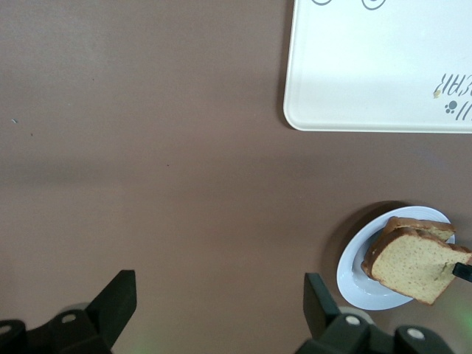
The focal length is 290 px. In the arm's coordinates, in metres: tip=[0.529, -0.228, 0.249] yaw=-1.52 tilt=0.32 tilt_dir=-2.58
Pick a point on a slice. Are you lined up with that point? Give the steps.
Slice: pixel (410, 262)
Going straight down, the gripper lands at: (201, 160)
Offset right in the image ≈ 0.317 m
Offset up in the image ≈ -0.170 m
Image right, in the arm's axes = (cos(yaw), sin(yaw)) = (cos(-1.52), sin(-1.52)) = (0.051, -0.999)
Image up, in the arm's axes = (-sin(yaw), cos(yaw)) = (0.999, 0.051)
Move = offset right * image right + offset up * image up = 0.317 * (0.051, -0.999) + (-0.170) * (0.999, 0.051) = (-0.154, -0.325) m
Goal = tip + move = (0.529, -0.228) + (-0.154, -0.325) = (0.375, -0.553) m
Distance to move = sqrt((-0.154)^2 + (-0.325)^2) = 0.360 m
Lined up (within 0.02 m)? 0.360 >= 0.02, so no
